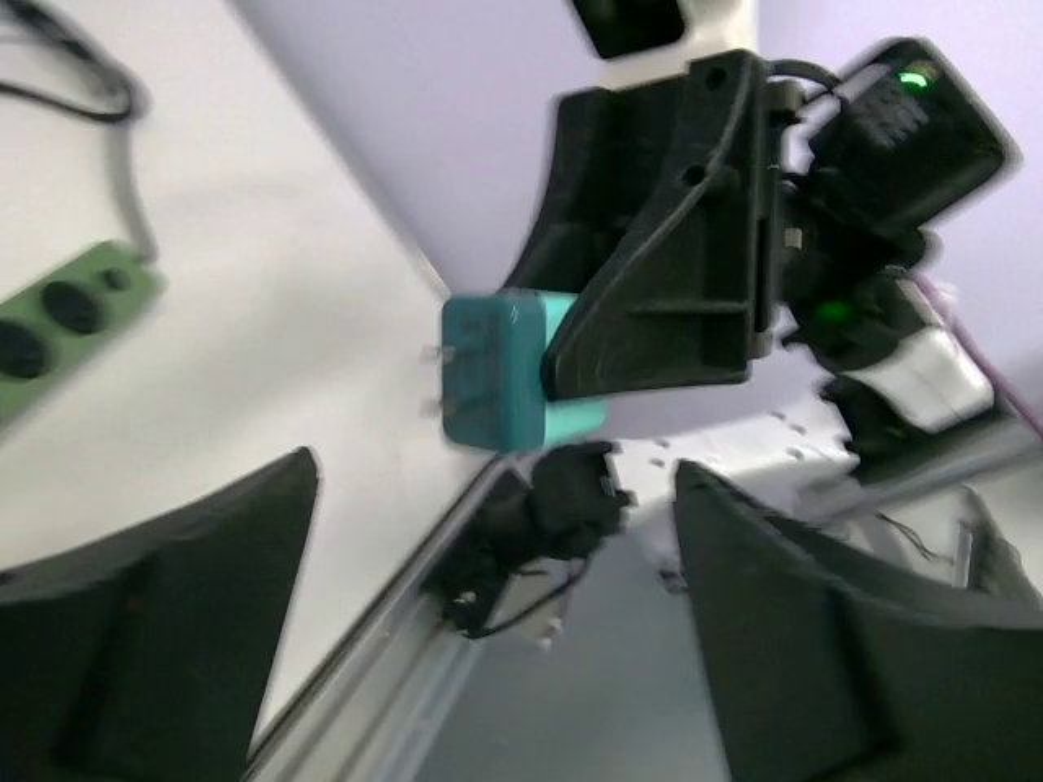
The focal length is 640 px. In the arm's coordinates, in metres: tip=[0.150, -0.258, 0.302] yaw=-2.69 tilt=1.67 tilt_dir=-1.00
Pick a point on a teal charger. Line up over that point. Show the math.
Teal charger: pixel (497, 334)
Spot straight below the gripper: (8, 757)
Error right in the image ~ -0.012 m (measured in the arm's xy plane; from this camera angle, the point appears right of the landing spot)
Error up in the image ~ 0.032 m
Image right, in the arm's axes = (cos(yaw), sin(yaw)) = (cos(-2.69), sin(-2.69)) = (-0.900, -0.436)
Image up, in the arm's axes = (-sin(yaw), cos(yaw)) = (0.436, -0.900)
Move = error right * image right + error up * image up = -0.012 * (-0.900, -0.436) + 0.032 * (0.436, -0.900) = (0.025, -0.024) m
Target = tip + move = (0.150, -0.258) + (0.025, -0.024) = (0.175, -0.282) m
Distance to move = sqrt(0.025**2 + (-0.024)**2) = 0.035 m
Lined up before the move (within 0.02 m)? 0.035 >= 0.02, so no
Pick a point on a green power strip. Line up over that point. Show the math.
Green power strip: pixel (70, 313)
Spot straight below the gripper: (8, 757)
Error right in the image ~ -0.099 m (measured in the arm's xy plane; from this camera angle, the point appears right of the landing spot)
Error up in the image ~ 0.200 m
Image right, in the arm's axes = (cos(yaw), sin(yaw)) = (cos(-2.69), sin(-2.69)) = (-0.900, -0.436)
Image up, in the arm's axes = (-sin(yaw), cos(yaw)) = (0.436, -0.900)
Move = error right * image right + error up * image up = -0.099 * (-0.900, -0.436) + 0.200 * (0.436, -0.900) = (0.176, -0.137) m
Target = tip + move = (0.150, -0.258) + (0.176, -0.137) = (0.326, -0.395) m
Distance to move = sqrt(0.176**2 + (-0.137)**2) = 0.223 m
Lined up before the move (within 0.02 m)? 0.223 >= 0.02, so no
